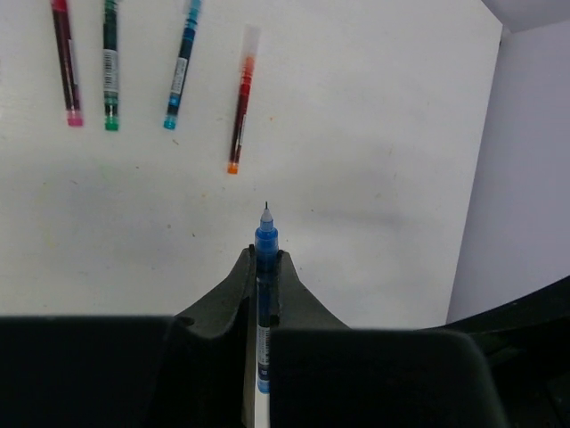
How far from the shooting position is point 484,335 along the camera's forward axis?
183 millimetres

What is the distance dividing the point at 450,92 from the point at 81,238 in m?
0.579

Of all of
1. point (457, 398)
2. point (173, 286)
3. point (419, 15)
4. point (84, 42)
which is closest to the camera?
point (457, 398)

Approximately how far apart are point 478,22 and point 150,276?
0.667m

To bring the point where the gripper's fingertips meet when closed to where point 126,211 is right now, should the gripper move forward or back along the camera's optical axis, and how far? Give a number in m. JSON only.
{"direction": "forward", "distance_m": 0.142}

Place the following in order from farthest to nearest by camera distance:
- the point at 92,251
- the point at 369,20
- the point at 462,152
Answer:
the point at 462,152, the point at 369,20, the point at 92,251

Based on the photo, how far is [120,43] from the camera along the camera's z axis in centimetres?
26.7

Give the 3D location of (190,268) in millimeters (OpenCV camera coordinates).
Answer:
(-90, 51, 336)

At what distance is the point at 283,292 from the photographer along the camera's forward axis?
0.317ft

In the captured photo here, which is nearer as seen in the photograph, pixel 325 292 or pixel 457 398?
pixel 457 398

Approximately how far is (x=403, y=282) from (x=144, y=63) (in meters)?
0.497

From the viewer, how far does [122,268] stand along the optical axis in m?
0.297

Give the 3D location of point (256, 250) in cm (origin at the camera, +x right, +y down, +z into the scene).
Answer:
(-1.1, 1.3, 13.8)

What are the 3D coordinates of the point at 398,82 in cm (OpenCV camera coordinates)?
(16.1, -18.8, 48.6)

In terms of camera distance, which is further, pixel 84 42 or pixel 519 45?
pixel 519 45

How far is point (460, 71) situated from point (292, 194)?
40.9 centimetres

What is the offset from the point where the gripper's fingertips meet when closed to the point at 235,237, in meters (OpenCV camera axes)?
(-0.044, 0.004, 0.213)

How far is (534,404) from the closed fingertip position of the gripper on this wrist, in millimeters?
160

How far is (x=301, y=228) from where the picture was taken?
1.373ft

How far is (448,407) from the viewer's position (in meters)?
0.029

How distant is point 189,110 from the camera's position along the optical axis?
30.9cm

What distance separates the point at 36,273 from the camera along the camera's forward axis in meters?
0.258

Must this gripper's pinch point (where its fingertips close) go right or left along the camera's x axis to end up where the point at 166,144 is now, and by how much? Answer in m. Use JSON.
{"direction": "left", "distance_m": 0.096}

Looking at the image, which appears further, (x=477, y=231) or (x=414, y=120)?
(x=477, y=231)

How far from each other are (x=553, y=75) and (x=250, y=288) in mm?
801

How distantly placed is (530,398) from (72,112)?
1.108 feet

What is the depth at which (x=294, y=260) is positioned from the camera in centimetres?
42.0
